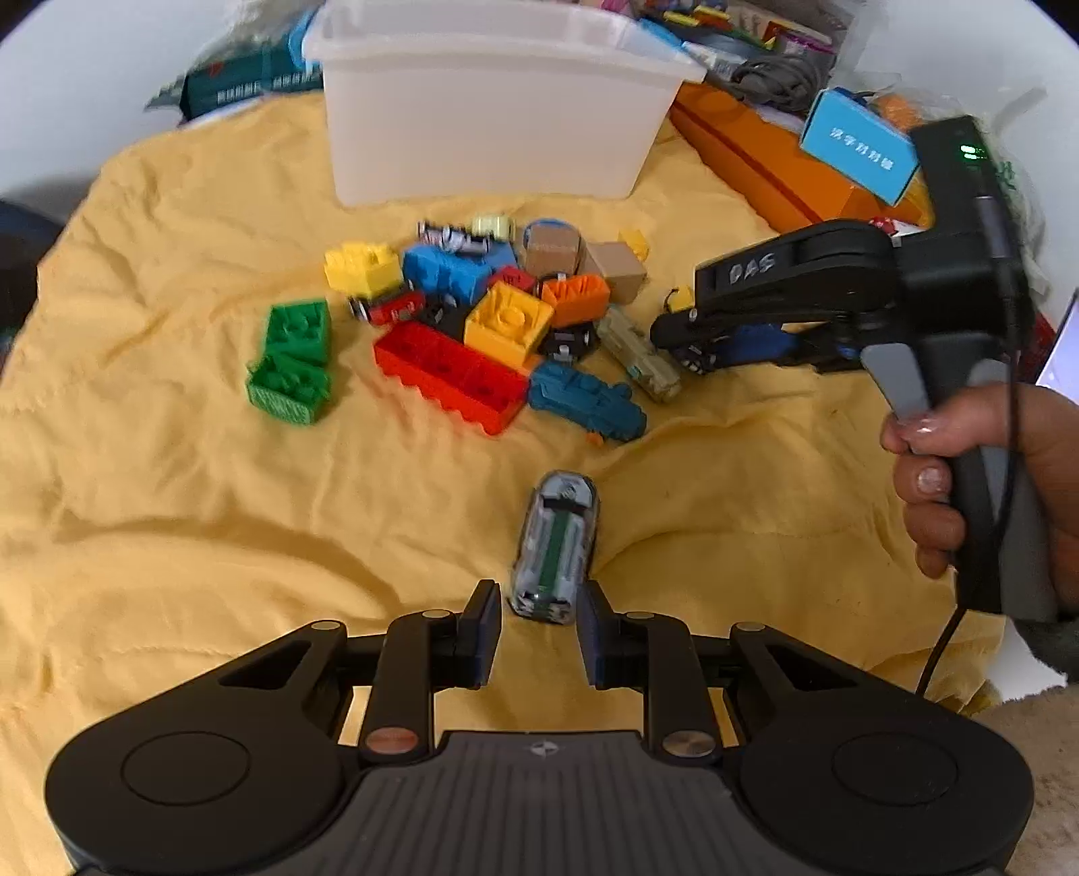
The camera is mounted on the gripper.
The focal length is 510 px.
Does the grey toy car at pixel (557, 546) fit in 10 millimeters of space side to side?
no

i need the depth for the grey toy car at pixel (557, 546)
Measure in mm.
186 millimeters, roughly.

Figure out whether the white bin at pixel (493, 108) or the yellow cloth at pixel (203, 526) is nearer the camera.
The yellow cloth is nearer the lens.

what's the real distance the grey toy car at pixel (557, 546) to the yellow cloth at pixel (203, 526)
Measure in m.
~0.145 meters

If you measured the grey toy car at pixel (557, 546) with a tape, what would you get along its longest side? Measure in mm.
Estimated 61 millimeters.

